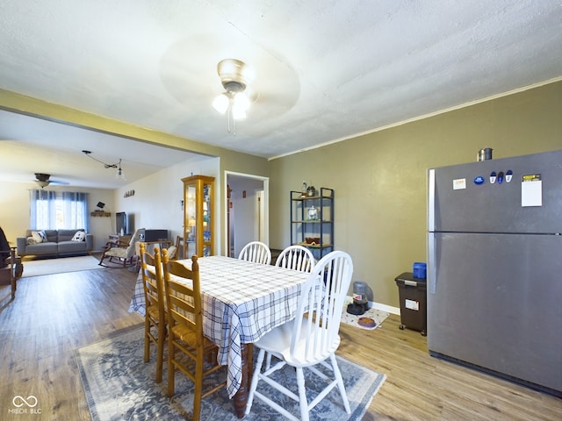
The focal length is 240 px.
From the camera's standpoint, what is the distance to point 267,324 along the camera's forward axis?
1424mm

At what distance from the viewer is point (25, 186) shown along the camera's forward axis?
752 cm

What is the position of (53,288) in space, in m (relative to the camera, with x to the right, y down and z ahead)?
(-3.91, 1.35, 4.06)

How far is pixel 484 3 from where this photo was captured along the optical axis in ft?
4.20

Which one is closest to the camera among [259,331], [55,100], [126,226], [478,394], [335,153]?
[259,331]

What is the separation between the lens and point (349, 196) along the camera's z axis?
343 centimetres

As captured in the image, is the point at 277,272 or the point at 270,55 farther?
the point at 277,272

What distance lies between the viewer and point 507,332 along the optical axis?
67.7 inches

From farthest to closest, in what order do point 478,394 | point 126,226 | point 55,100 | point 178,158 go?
point 126,226 → point 178,158 → point 55,100 → point 478,394

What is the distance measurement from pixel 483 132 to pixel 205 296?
2.99m

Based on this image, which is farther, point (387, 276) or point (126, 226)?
point (126, 226)

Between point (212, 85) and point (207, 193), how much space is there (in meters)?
2.22

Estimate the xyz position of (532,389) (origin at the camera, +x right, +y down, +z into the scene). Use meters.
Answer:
(1.76, 1.26, 1.66)

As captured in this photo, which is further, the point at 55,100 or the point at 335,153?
the point at 335,153

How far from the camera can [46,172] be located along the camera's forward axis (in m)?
5.73

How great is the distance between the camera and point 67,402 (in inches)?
61.6

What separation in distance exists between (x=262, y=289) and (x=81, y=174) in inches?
275

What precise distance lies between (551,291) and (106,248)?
8.33 metres

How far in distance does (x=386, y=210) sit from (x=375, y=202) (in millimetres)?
185

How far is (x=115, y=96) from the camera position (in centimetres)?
219

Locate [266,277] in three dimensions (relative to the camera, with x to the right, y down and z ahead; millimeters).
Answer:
(-114, 531, 1867)

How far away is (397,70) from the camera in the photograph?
6.05 feet

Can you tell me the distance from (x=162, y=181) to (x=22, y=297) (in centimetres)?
315
